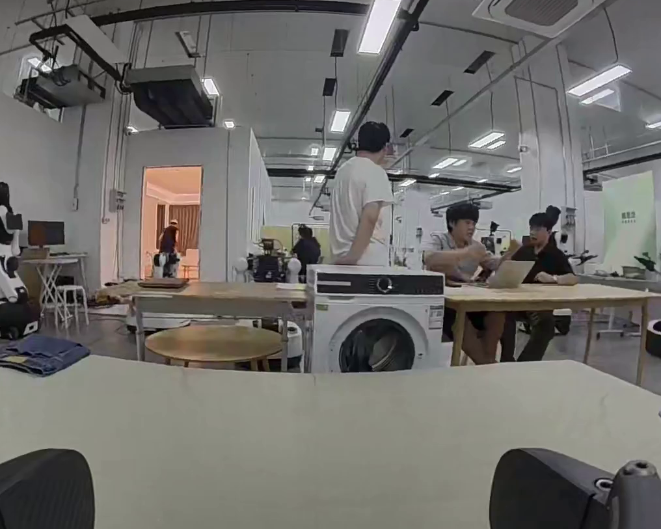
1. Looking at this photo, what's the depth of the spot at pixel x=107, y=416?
63.8 cm
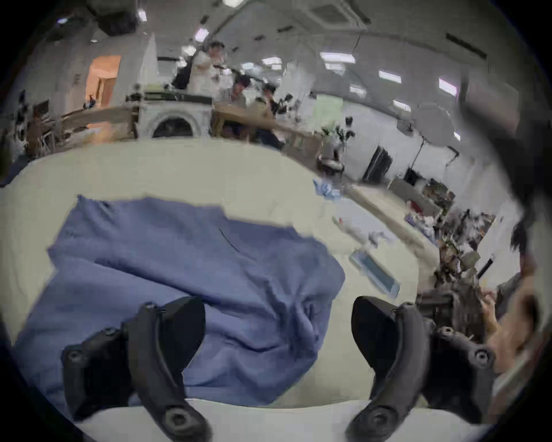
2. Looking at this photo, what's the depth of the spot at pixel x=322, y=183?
71.3 cm
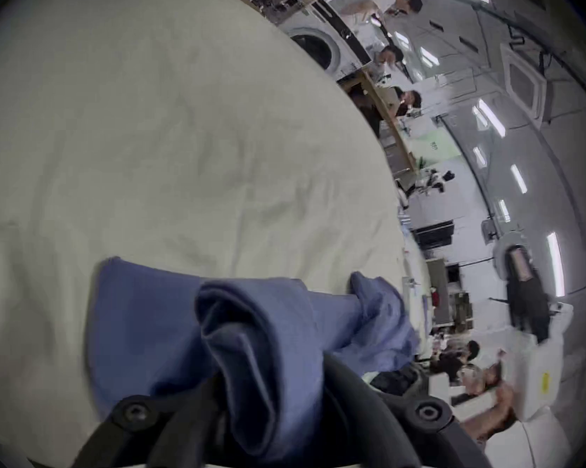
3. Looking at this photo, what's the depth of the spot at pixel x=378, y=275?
39.5 cm
